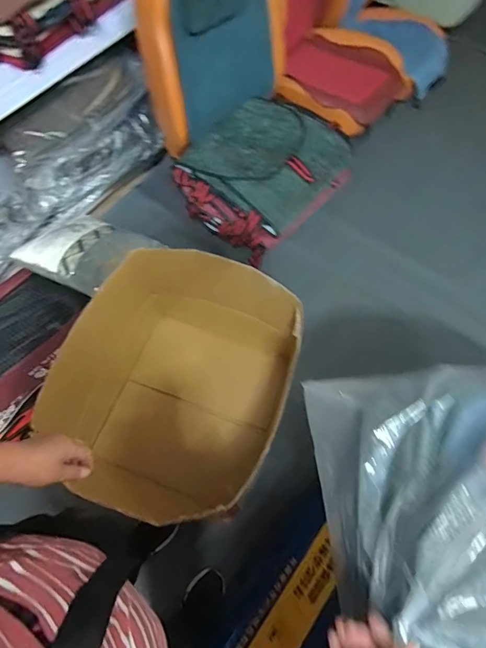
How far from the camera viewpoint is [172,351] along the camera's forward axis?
1.300 m

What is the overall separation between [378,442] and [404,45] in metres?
1.964

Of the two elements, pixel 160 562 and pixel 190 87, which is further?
pixel 190 87

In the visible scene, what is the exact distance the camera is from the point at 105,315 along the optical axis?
4.047 ft

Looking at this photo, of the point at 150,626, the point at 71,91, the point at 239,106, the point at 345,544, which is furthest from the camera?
the point at 239,106

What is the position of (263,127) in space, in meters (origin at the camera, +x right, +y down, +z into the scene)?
(0.074, -0.702, 1.401)

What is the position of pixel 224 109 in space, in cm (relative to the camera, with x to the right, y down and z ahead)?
(-6.5, -75.0, 137.4)

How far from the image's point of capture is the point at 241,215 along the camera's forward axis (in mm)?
1321

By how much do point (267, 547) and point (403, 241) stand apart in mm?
1208

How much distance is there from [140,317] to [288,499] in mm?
703

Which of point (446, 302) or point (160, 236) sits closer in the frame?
point (446, 302)

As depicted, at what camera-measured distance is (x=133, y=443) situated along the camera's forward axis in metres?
1.118

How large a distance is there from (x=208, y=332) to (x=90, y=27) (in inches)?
38.17

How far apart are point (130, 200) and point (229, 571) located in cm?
138.9

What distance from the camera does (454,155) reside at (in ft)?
6.440

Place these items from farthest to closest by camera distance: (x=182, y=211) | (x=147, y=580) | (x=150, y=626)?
(x=182, y=211)
(x=147, y=580)
(x=150, y=626)

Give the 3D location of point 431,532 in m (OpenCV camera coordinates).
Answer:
(0.204, 0.225, 0.424)

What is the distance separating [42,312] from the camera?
1308 mm

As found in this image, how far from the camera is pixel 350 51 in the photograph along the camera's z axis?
5.536ft

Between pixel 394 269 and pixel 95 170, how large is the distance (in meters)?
1.184

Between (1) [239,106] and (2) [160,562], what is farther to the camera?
(1) [239,106]

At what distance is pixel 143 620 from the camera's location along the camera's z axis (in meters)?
0.376

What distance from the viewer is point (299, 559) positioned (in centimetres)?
90.8
